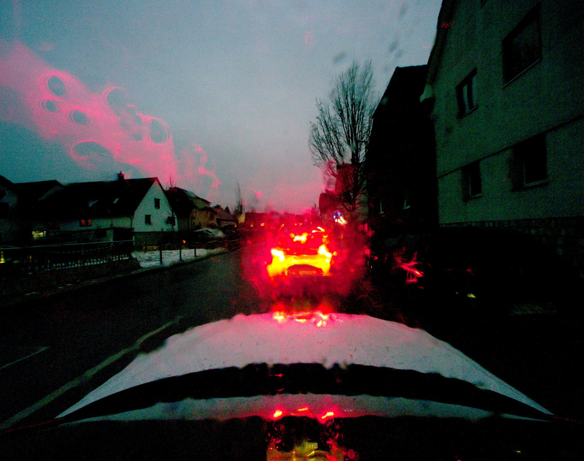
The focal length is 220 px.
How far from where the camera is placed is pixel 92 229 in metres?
28.4

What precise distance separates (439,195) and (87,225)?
37.9m

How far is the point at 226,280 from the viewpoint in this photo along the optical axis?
687cm

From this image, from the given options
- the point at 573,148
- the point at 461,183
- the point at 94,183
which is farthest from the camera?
the point at 94,183

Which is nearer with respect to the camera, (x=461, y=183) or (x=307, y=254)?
(x=307, y=254)

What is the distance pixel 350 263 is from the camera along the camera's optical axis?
8.51 metres

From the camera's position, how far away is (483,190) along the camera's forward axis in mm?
6727

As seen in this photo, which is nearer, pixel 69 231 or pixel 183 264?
pixel 183 264

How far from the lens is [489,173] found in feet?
21.3

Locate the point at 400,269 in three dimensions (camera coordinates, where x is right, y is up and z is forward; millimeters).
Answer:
(1989, -712, 4033)

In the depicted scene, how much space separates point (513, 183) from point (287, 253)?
635 cm

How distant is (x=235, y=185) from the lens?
24912 millimetres

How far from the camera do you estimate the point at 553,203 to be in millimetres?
4781

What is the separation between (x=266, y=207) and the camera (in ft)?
149

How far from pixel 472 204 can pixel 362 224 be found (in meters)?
16.6

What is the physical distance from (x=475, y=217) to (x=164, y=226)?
36.0 m

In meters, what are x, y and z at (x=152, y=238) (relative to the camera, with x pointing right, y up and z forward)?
(-19.02, -1.04, 30.65)

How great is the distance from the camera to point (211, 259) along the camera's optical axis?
11779 mm

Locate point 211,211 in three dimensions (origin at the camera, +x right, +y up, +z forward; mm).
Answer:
(-20216, 4830, 55733)

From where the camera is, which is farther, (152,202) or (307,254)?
(152,202)

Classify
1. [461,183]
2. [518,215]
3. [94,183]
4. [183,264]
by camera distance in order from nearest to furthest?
[518,215], [461,183], [183,264], [94,183]

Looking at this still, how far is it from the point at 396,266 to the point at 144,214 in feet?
109

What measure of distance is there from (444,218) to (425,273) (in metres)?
7.18
